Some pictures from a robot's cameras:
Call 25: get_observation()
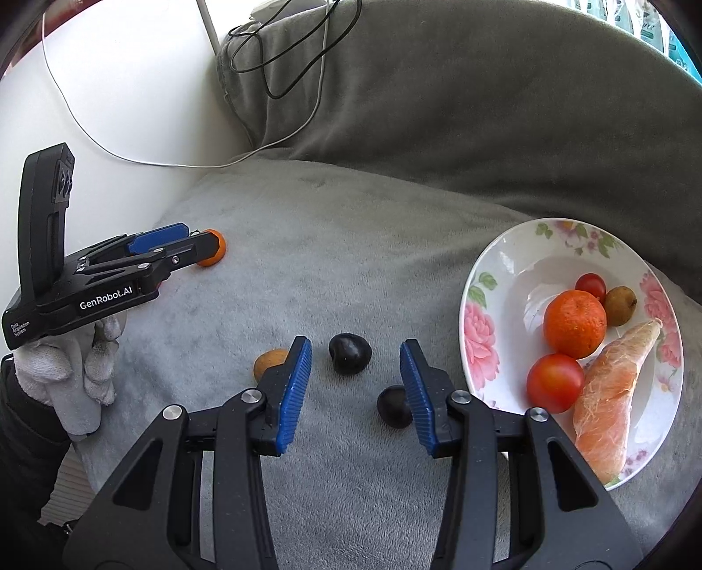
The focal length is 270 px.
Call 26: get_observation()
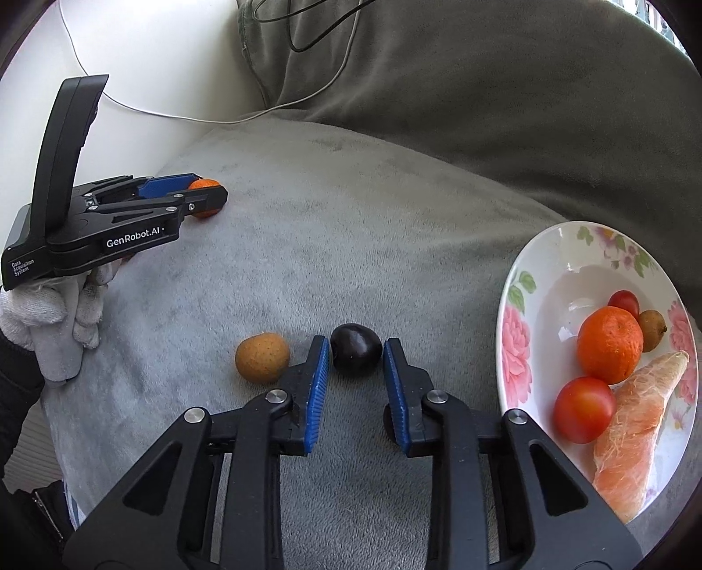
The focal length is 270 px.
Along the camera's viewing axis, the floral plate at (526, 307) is 10.8 cm out.
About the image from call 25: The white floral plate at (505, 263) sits 14.9 cm from the camera.
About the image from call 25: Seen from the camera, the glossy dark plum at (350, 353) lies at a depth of 14.3 cm.
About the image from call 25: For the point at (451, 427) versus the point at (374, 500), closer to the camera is the point at (451, 427).
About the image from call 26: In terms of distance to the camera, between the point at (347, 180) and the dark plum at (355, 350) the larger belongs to the point at (347, 180).
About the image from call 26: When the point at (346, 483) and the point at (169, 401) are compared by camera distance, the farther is the point at (169, 401).
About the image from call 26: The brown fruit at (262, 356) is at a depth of 11.4 cm.
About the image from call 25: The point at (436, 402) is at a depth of 7.4 cm.
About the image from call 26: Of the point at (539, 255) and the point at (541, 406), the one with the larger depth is the point at (539, 255).
